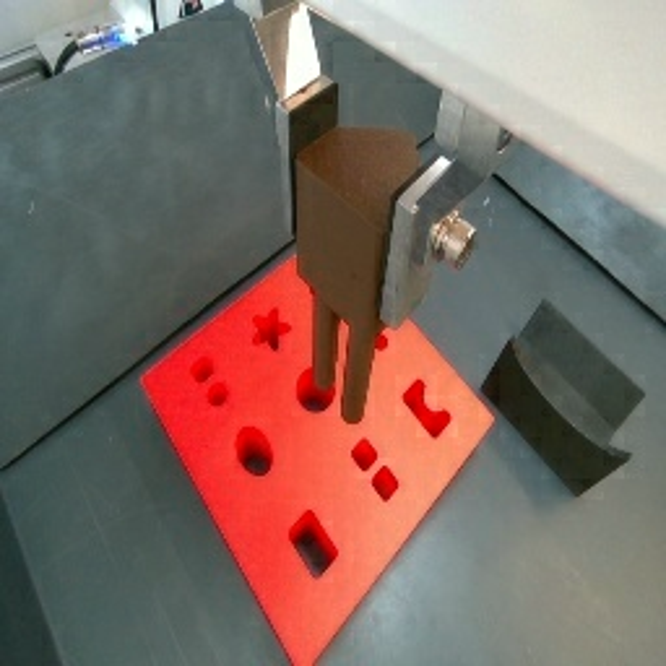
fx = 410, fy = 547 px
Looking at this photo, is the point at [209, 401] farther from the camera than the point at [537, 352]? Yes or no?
no
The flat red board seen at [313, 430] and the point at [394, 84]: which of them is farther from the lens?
the point at [394, 84]
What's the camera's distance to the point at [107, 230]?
about 39cm
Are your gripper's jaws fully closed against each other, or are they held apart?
Held apart, partly open
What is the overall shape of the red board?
The red board is a flat four-sided shape, like a square or rectangle.
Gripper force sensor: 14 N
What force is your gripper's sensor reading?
14 N
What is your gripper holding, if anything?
It is holding a brown block with two prongs pointing downward.
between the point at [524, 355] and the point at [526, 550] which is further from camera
the point at [524, 355]
